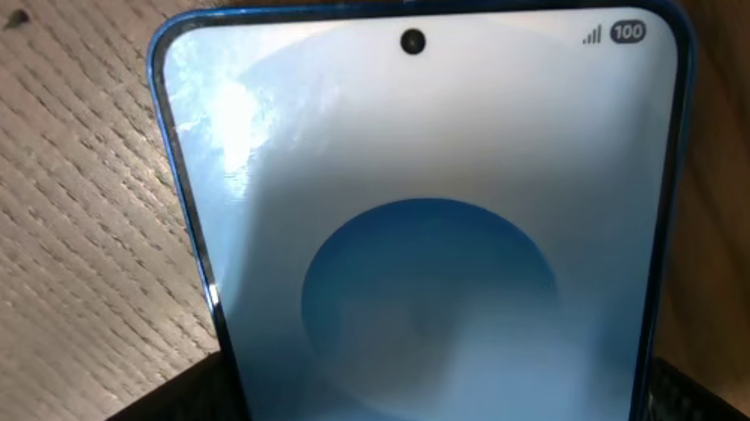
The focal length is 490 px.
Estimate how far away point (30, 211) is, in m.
0.087
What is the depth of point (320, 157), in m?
0.071
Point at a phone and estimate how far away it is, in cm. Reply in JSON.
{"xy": [425, 145], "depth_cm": 7.0}
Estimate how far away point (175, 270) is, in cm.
9.0
